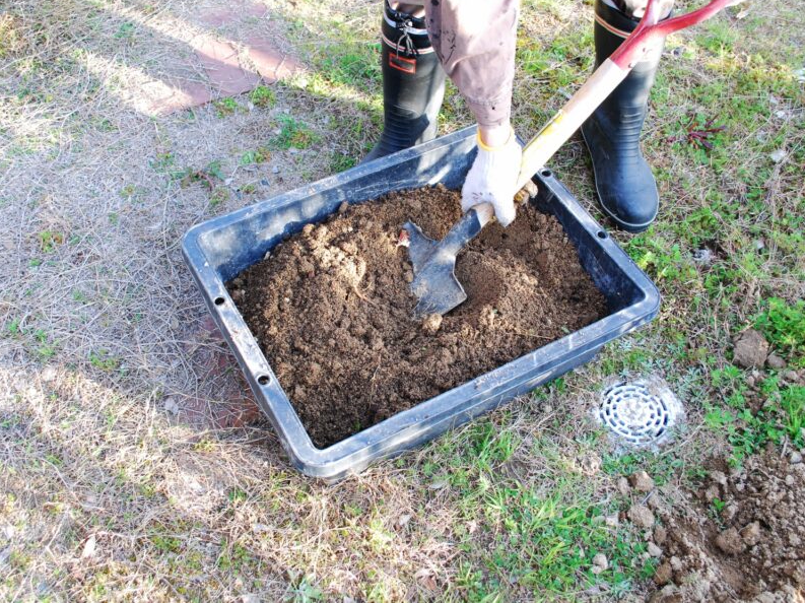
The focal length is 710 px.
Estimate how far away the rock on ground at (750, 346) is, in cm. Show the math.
Edges: (750, 328), (750, 368)
Real size ≈ 12.1 cm
Apparent size = 368 - 328 = 40 px
Distance = focal length · real size / apparent size = 710 · 12.1 / 40 = 214.8 cm
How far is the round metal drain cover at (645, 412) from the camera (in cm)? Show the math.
Edges: (595, 414), (684, 414)
Real size ≈ 25.3 cm
Apparent size = 684 - 595 = 89 px
Distance = focal length · real size / apparent size = 710 · 25.3 / 89 = 201.8 cm
